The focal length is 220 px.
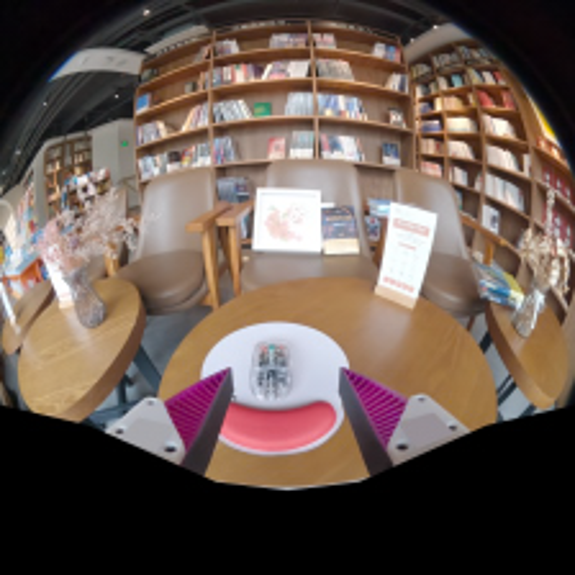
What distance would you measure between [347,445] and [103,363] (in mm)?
455

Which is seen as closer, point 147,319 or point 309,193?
point 309,193

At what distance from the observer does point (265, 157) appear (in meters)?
1.903

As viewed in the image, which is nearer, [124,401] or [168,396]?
[168,396]

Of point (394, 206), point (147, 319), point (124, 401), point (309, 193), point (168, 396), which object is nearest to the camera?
point (168, 396)

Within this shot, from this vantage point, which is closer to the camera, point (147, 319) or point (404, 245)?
point (404, 245)

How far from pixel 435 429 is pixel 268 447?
223 mm

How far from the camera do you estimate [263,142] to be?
71.38 inches

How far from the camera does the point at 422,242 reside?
402mm

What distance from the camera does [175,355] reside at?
361 millimetres

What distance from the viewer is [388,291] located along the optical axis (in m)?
0.499

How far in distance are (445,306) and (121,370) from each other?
100.1cm

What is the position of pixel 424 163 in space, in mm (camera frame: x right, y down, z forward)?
(2179, -1966, 2652)

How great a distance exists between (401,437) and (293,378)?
10.86 inches

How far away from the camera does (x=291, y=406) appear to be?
0.280m

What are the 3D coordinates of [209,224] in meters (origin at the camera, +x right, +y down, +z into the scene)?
(-0.282, -0.223, 0.752)

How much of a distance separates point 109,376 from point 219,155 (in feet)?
6.324

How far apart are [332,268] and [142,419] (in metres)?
0.804

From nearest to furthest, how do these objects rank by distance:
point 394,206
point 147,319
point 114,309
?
point 394,206 < point 114,309 < point 147,319

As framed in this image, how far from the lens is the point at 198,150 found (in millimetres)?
1669

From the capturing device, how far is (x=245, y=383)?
12.49 inches

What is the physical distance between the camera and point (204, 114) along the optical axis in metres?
1.417

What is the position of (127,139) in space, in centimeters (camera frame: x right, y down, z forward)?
(-448.4, -409.4, 386.9)
